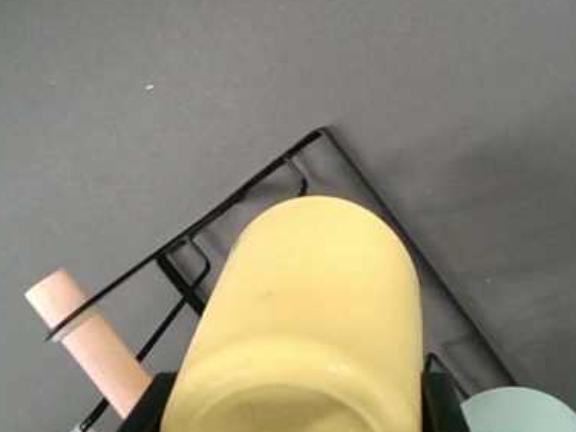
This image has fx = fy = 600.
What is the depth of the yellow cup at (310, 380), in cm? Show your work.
Actual size: about 5.4 cm
Opposite edges: (177, 379), (418, 382)
Size in the image = sqrt((418 - 177)^2 + (382 - 379)^2) = 241 px
Depth = focal length * actual size / size in the image = 600 * 5.4 / 241 = 13.4 cm
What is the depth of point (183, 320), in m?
0.373
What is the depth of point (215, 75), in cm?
33.8
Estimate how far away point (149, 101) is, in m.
0.348
